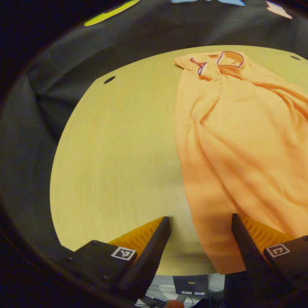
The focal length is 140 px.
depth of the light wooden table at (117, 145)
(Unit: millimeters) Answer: Approximately 243mm.
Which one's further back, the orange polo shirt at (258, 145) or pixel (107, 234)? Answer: Farther: pixel (107, 234)
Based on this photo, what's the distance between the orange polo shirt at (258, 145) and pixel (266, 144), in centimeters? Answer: Looks like 1.3cm.
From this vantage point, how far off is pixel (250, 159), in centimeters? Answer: Depth: 13.4cm.
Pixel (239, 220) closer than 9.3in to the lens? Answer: Yes.
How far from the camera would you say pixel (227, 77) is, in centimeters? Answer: 22.6cm.
